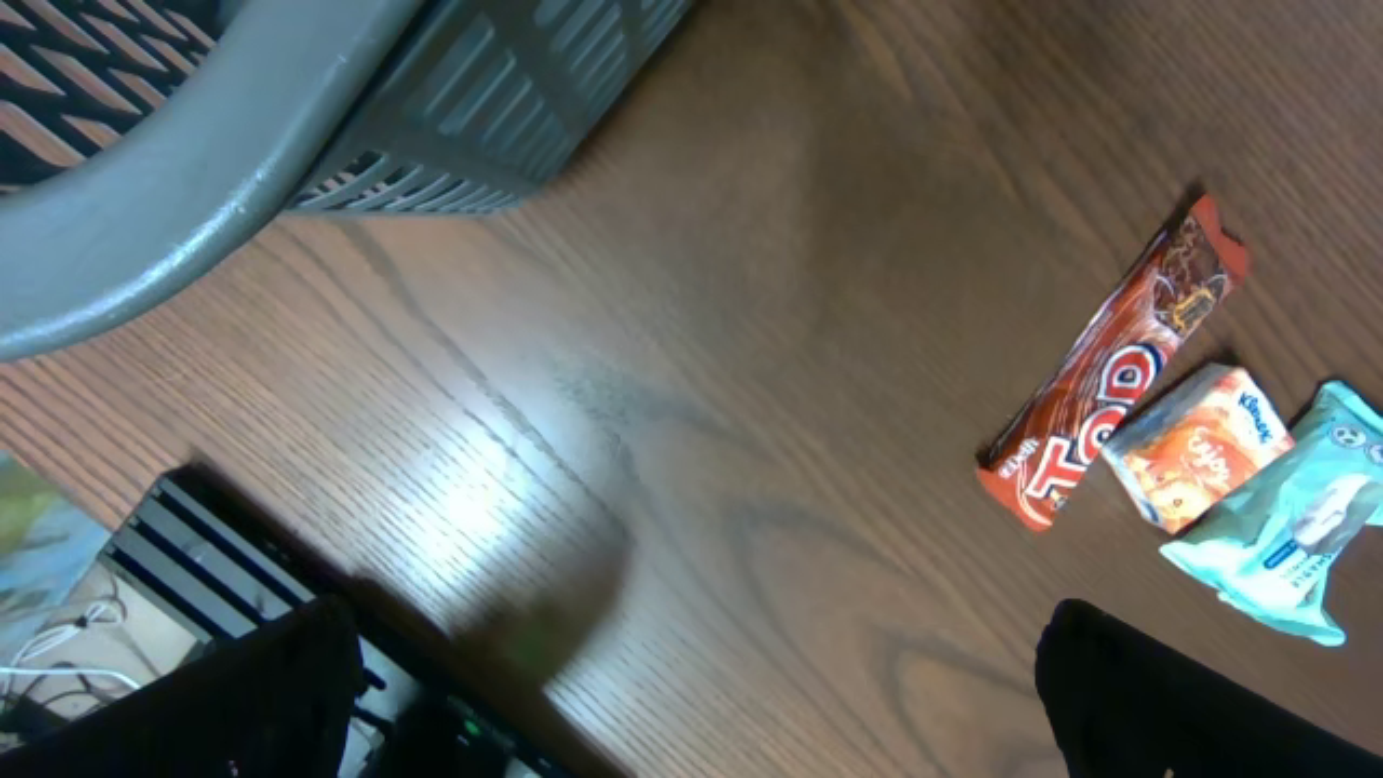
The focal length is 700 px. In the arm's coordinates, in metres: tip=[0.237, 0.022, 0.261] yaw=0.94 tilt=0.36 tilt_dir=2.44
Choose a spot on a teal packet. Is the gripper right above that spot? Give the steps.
Teal packet: at (1260, 550)
Where the gripper would land: (680, 403)
Gap right in the picture ~ 0.281 m
Gap up in the picture ~ -0.065 m
Picture right, in the arm's axes = (cos(yaw), sin(yaw)) = (cos(0.94), sin(0.94)) = (0.590, 0.808)
Picture up, in the arm's axes = (-sin(yaw), cos(yaw)) = (-0.808, 0.590)
Move = gap right * picture right + gap up * picture up = 0.281 * (0.590, 0.808) + (-0.065) * (-0.808, 0.590) = (0.218, 0.189) m
Target = tip + move = (0.237, 0.022) + (0.218, 0.189) = (0.455, 0.211) m
Length of the move = sqrt(0.218**2 + 0.189**2) = 0.289 m
Lined up (within 0.02 m)? 0.289 >= 0.02, so no
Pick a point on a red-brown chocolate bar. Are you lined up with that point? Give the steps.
Red-brown chocolate bar: at (1189, 271)
Where the gripper would land: (680, 403)
Gap right in the picture ~ 0.245 m
Gap up in the picture ~ 0.070 m
Picture right, in the arm's axes = (cos(yaw), sin(yaw)) = (cos(0.94), sin(0.94)) = (0.590, 0.808)
Picture up, in the arm's axes = (-sin(yaw), cos(yaw)) = (-0.808, 0.590)
Move = gap right * picture right + gap up * picture up = 0.245 * (0.590, 0.808) + 0.070 * (-0.808, 0.590) = (0.088, 0.239) m
Target = tip + move = (0.237, 0.022) + (0.088, 0.239) = (0.325, 0.261) m
Length of the move = sqrt(0.088**2 + 0.239**2) = 0.255 m
Lined up (within 0.02 m)? 0.255 >= 0.02, so no
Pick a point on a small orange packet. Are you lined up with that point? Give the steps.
Small orange packet: at (1183, 454)
Where the gripper would land: (680, 403)
Gap right in the picture ~ 0.242 m
Gap up in the picture ~ -0.019 m
Picture right, in the arm's axes = (cos(yaw), sin(yaw)) = (cos(0.94), sin(0.94)) = (0.590, 0.808)
Picture up, in the arm's axes = (-sin(yaw), cos(yaw)) = (-0.808, 0.590)
Move = gap right * picture right + gap up * picture up = 0.242 * (0.590, 0.808) + (-0.019) * (-0.808, 0.590) = (0.158, 0.184) m
Target = tip + move = (0.237, 0.022) + (0.158, 0.184) = (0.395, 0.206) m
Length of the move = sqrt(0.158**2 + 0.184**2) = 0.243 m
Lined up (within 0.02 m)? 0.243 >= 0.02, so no
